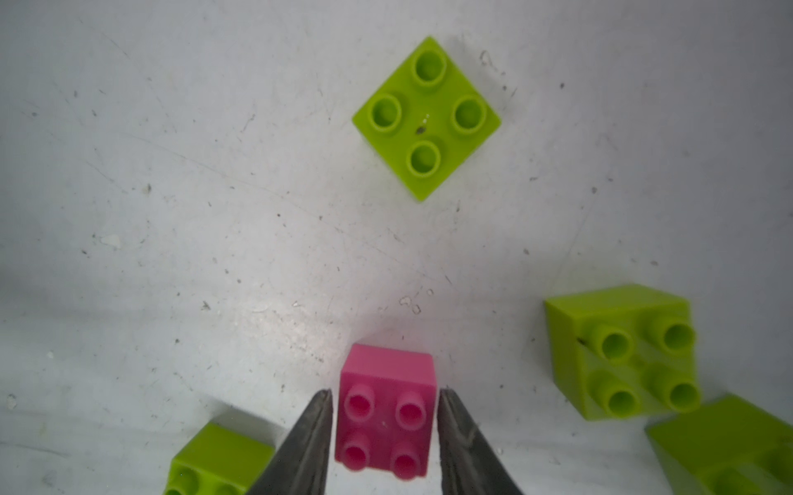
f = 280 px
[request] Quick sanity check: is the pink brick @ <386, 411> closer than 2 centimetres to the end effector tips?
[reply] Yes
